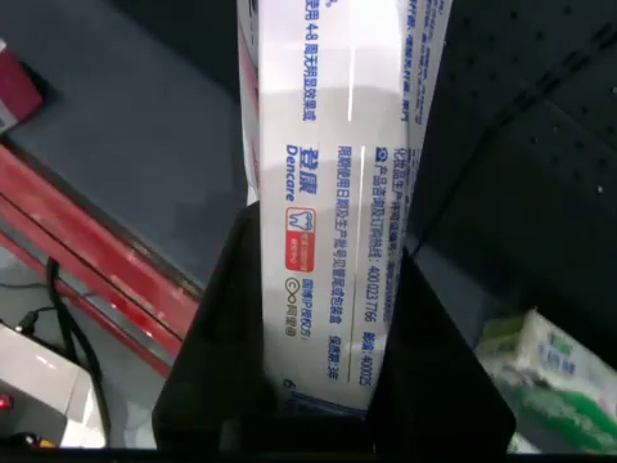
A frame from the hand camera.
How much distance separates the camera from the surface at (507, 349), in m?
0.290
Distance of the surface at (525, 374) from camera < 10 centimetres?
No.
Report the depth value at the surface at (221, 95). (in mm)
327
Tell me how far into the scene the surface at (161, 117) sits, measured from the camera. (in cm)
30.6
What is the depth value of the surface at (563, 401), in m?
0.270
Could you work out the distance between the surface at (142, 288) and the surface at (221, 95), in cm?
16.2
